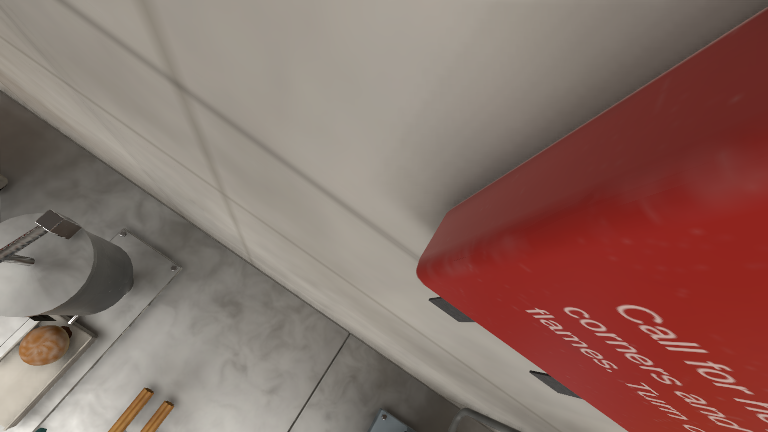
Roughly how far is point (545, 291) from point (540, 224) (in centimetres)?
2.4

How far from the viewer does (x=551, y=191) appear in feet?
0.251

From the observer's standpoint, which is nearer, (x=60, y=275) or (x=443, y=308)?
(x=443, y=308)

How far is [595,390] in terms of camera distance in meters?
0.128

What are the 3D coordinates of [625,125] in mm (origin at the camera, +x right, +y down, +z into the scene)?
(46, -17, 67)

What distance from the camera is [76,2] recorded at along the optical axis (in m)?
0.196

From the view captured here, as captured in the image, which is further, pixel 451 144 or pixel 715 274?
pixel 451 144

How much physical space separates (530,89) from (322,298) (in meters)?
0.623

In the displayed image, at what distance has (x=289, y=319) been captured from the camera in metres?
0.863

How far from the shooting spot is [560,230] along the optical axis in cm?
6.9

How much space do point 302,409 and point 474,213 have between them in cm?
86.8

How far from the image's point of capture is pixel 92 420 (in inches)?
27.83

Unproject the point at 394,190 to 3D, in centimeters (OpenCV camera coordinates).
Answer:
(0.5, -1.2, 16.9)

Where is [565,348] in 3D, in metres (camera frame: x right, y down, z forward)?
(0.058, 0.042, 0.112)

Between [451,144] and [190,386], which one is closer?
[451,144]

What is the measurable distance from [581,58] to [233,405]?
921mm

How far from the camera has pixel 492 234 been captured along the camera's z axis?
0.302 feet

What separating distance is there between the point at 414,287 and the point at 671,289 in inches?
8.74

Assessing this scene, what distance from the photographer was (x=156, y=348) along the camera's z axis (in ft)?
2.526

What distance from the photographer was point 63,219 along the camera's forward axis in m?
0.482

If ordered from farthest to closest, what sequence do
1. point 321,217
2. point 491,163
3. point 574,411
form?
1. point 574,411
2. point 321,217
3. point 491,163

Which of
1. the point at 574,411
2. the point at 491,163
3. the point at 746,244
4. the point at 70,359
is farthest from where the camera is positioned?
the point at 70,359

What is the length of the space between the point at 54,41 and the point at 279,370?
0.743 metres
